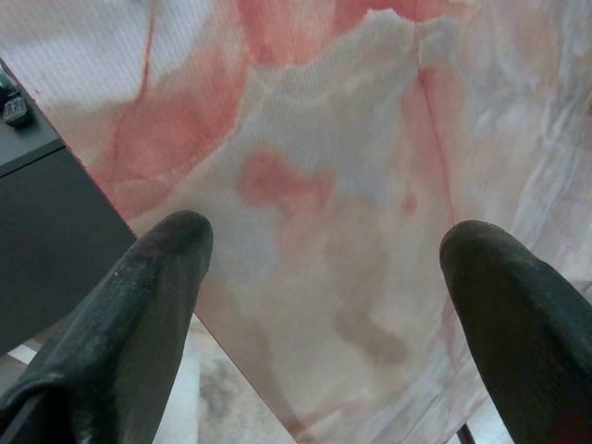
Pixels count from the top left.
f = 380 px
Give the depth of point (15, 135) relative to the camera. Roughly is fine.
Answer: 673 mm or so.
how far is point (399, 262) from point (252, 330) in real life
Roughly is fine.
Answer: Close to 89 mm.
How far away does point (240, 91) sit from the point where this was shot? Roughly is fine.
Answer: About 111 mm from the camera.
Depth of point (523, 294) from the viewer? Roughly is fine.
Answer: The depth is 67 mm.
Compute the depth of point (415, 245) in camera coordinates. Roughly is fine.
Answer: It's roughly 205 mm from the lens.
What is the distance between the camera and point (399, 262)? Roughly is fine.
Answer: It's 203 mm away.
Is point (252, 330) nearer the camera than point (336, 408), or is it the reverse?
Answer: Point (252, 330), I think.
